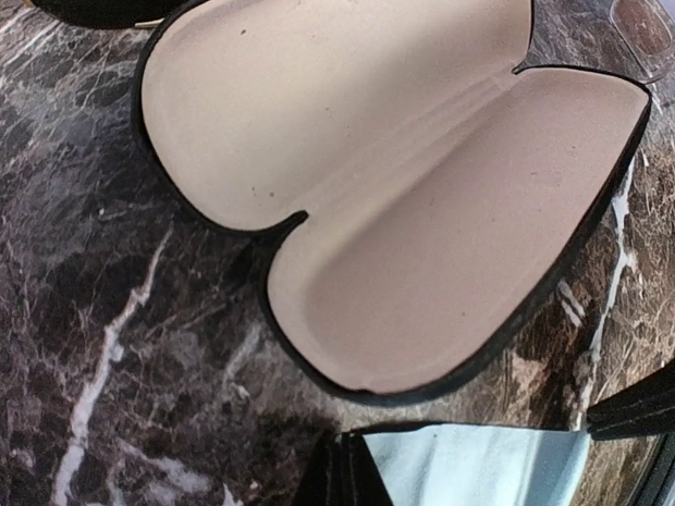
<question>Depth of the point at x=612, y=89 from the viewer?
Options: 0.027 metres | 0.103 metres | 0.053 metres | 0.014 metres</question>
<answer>0.103 metres</answer>
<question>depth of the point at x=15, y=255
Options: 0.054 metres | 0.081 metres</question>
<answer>0.081 metres</answer>
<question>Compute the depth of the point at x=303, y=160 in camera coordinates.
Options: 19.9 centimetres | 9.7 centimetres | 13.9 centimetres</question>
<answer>9.7 centimetres</answer>
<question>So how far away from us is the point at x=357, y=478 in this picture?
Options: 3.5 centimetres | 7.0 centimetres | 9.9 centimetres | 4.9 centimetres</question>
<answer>7.0 centimetres</answer>
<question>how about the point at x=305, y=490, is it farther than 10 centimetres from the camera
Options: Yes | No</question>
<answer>No</answer>
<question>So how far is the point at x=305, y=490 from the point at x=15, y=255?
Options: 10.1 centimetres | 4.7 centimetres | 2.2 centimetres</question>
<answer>10.1 centimetres</answer>
